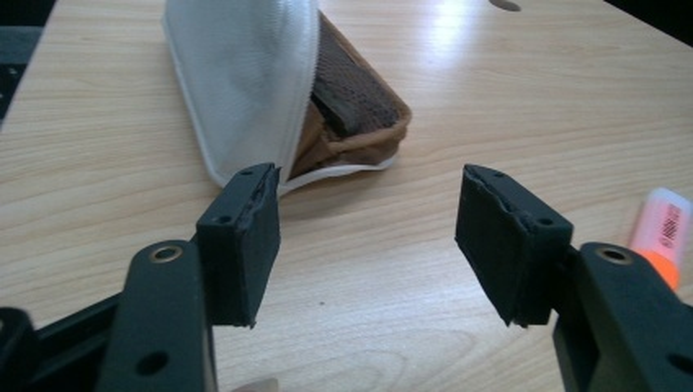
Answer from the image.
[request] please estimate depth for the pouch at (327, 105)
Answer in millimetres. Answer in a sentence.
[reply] The estimated depth of the pouch at (327, 105) from the camera is 196 mm.
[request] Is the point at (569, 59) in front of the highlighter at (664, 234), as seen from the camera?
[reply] no
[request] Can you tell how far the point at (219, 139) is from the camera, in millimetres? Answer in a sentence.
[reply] Relative to the camera, the point at (219, 139) sits at a depth of 179 mm.
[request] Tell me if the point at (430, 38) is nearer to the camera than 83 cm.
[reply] yes
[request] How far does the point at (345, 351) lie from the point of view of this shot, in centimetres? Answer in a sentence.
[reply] The range from the camera to the point at (345, 351) is 15.6 cm.
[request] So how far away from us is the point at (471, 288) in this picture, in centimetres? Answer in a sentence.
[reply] Measured from the camera, the point at (471, 288) is 18.7 cm away.
